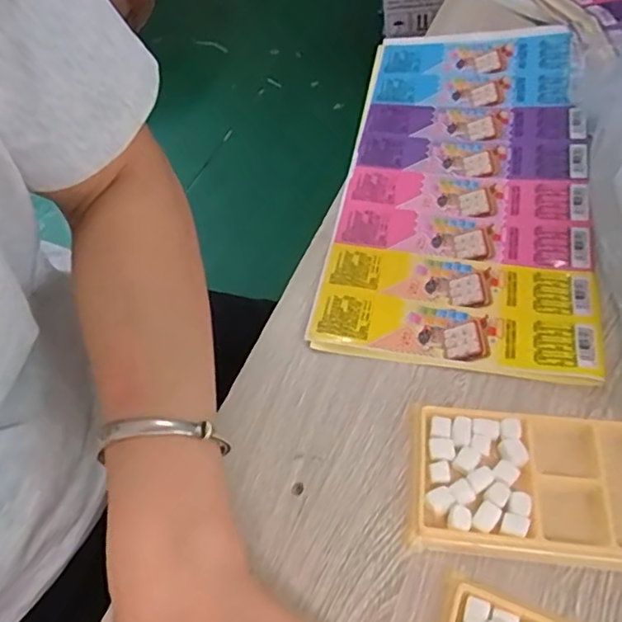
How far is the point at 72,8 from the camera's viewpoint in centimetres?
24.4

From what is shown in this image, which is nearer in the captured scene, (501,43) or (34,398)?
(34,398)

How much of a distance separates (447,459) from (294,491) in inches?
3.30

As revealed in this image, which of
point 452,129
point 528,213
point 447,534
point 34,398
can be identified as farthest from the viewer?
point 452,129

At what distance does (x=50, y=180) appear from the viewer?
272 mm

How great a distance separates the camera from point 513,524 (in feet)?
0.947

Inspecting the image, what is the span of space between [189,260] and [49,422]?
11.9 cm

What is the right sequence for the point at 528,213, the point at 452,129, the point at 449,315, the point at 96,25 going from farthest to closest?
the point at 452,129, the point at 528,213, the point at 449,315, the point at 96,25

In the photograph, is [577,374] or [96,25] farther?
[577,374]

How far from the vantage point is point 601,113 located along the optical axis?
0.451 m

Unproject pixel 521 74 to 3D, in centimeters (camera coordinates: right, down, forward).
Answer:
(18.4, -20.6, 50.5)

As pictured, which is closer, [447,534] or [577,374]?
[447,534]

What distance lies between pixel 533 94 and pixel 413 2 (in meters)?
1.024

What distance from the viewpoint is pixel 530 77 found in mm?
507

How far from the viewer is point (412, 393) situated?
34.2 centimetres

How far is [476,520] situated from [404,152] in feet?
0.982

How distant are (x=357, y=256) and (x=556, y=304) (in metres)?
0.134

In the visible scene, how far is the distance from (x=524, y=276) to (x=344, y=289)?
122 mm

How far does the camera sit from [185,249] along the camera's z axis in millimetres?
312

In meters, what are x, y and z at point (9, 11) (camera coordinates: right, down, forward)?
(-0.114, -0.113, 0.219)

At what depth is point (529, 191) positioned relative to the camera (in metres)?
0.432

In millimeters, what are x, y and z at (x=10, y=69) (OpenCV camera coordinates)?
(-119, -95, 228)

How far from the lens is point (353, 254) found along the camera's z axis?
40.5 cm
